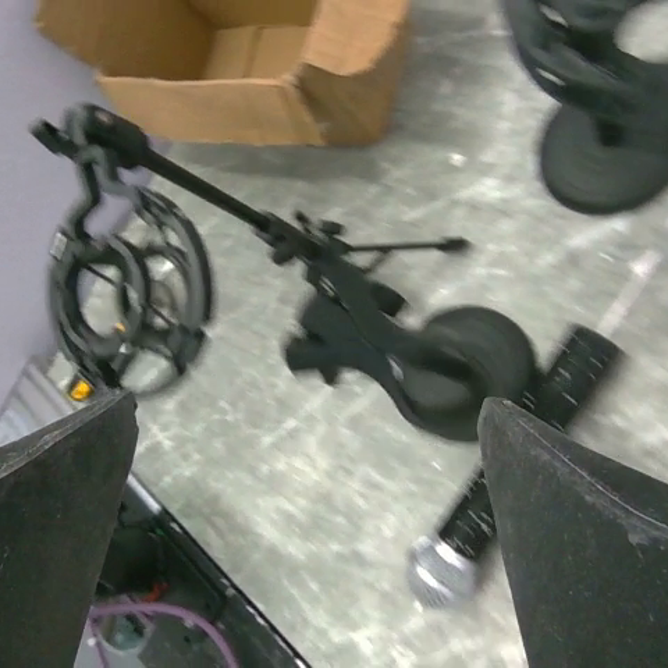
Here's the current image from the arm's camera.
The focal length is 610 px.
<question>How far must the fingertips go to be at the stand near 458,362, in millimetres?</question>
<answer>Approximately 320 millimetres.</answer>
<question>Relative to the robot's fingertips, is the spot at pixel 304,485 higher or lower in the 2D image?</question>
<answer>Lower.</answer>
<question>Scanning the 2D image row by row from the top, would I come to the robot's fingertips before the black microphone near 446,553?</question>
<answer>Yes.</answer>
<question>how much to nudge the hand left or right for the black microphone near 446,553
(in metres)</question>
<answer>Right by 0.090 metres.</answer>
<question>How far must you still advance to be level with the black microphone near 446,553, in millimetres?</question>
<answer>Approximately 76 millimetres.</answer>
